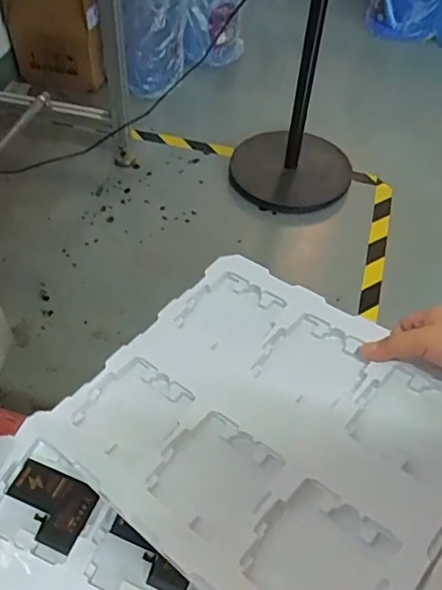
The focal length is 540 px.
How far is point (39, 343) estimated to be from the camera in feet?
3.86

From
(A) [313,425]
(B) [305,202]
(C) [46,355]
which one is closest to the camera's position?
(A) [313,425]

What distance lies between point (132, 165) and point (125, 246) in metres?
0.32

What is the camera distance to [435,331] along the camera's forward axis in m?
0.47

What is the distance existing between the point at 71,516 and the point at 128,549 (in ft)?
0.19

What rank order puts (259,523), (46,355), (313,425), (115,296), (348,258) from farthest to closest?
(348,258)
(115,296)
(46,355)
(313,425)
(259,523)

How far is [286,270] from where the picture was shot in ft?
4.60

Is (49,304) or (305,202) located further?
(305,202)

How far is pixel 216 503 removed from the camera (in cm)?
42.8

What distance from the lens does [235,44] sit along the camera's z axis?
194.3cm

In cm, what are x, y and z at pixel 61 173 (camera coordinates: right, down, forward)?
(-45.9, -34.7, 154.5)

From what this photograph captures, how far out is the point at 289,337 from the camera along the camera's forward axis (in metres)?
0.54

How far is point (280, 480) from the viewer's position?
0.43 m

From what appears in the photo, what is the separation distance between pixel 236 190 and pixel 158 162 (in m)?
0.25

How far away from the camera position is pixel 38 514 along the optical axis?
45.6cm

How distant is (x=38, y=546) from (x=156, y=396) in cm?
16.2

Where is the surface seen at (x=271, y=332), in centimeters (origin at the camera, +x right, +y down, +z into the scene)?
(4.9, 3.8, 54.4)

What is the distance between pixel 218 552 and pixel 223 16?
72.77 inches

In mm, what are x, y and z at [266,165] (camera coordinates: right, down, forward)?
(127, -374, 1596)

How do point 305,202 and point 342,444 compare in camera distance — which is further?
point 305,202

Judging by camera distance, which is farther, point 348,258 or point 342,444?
point 348,258

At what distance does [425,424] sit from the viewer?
0.46m

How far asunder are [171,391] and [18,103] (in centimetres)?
136.9
